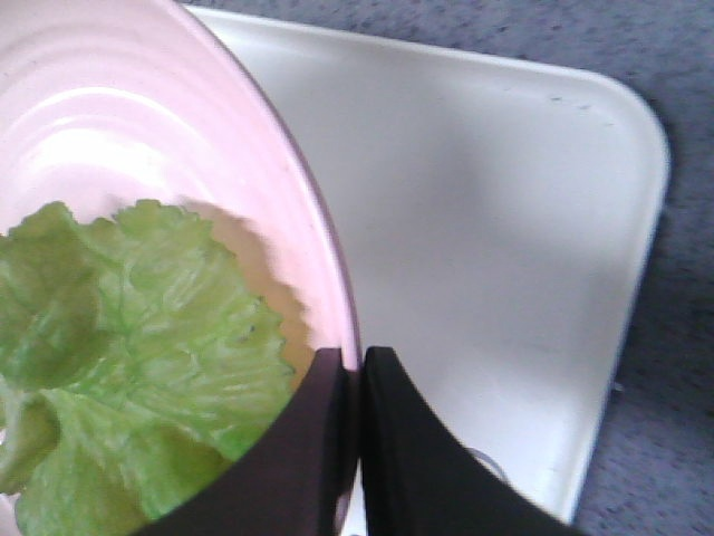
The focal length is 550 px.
Question: Quick sanity check: the point at [590, 227] more than 5 in out from the camera? Write 1 for yes and 0 for no.
Answer: 1

Question: How do the point at [310, 325] and the point at [423, 317] compare, which is closer to the camera?
Answer: point at [310, 325]

Question: Depth ordering question: the point at [112, 24] in front of the point at [543, 48] relative to the camera? Write 1 for yes and 0 for no.
Answer: 1

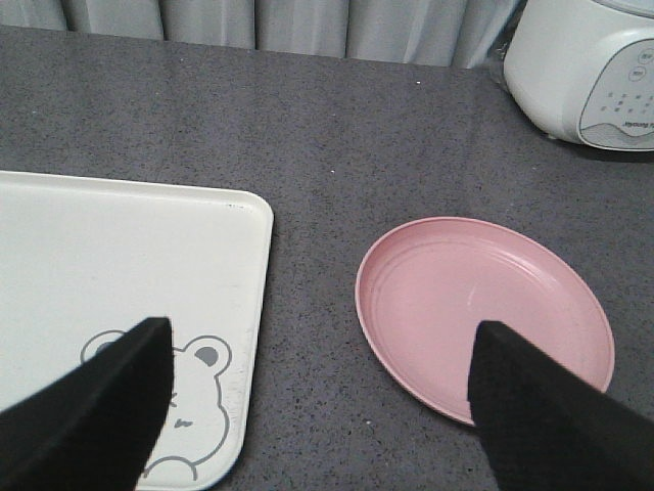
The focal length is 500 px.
Question: Quick sanity check: the point at [41, 445] more than 1.7 in out from the camera? Write 1 for yes and 0 for no.
Answer: 1

Question: How do the point at [295, 29] and the point at [305, 313] compare, which is closer to the camera?
Answer: point at [305, 313]

Question: Depth ordering question: the point at [69, 113] in front of the point at [445, 445] relative to the camera? Write 1 for yes and 0 for no.
Answer: 0

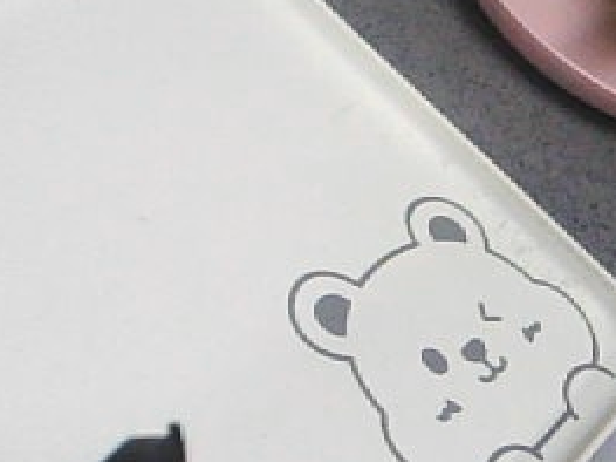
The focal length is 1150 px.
Question: Quick sanity check: the point at [387, 38] more than 8.3 in out from the camera? Write 1 for yes and 0 for no.
Answer: 1

Question: How do the point at [441, 181] and the point at [261, 301] compare, which is closer to the camera?
Answer: point at [261, 301]

Question: Depth ordering question: the point at [197, 371] in front of the point at [50, 59] relative to the camera? Write 1 for yes and 0 for no.
Answer: 1

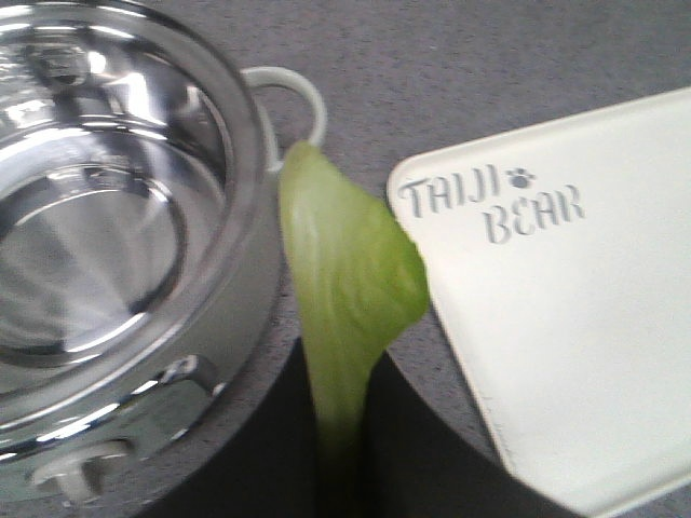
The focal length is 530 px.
Question: Quick sanity check: the point at [150, 187] more than 20 in out from the camera? Write 1 for yes and 0 for no.
Answer: 0

Question: How do the point at [144, 260] and the point at [114, 454] compare, which is closer to the camera?
Answer: point at [114, 454]

Question: Depth ordering question: the point at [584, 304] in front of the point at [204, 330] relative to the camera? Write 1 for yes and 0 for no.
Answer: 0

